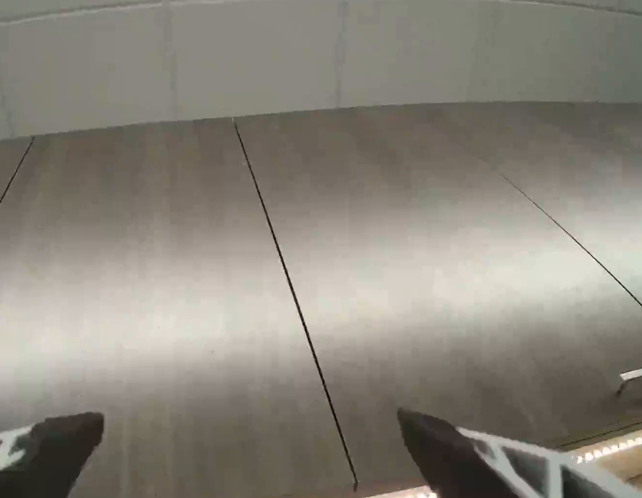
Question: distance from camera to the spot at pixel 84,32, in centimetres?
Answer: about 145.6 centimetres

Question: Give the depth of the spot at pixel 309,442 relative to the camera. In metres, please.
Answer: about 0.435 metres

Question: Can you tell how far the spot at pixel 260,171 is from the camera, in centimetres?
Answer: about 89.3 centimetres

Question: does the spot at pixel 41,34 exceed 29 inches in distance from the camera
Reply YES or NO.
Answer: YES

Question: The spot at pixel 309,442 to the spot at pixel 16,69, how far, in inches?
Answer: about 64.4 inches

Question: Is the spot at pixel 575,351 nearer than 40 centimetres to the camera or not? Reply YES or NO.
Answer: NO

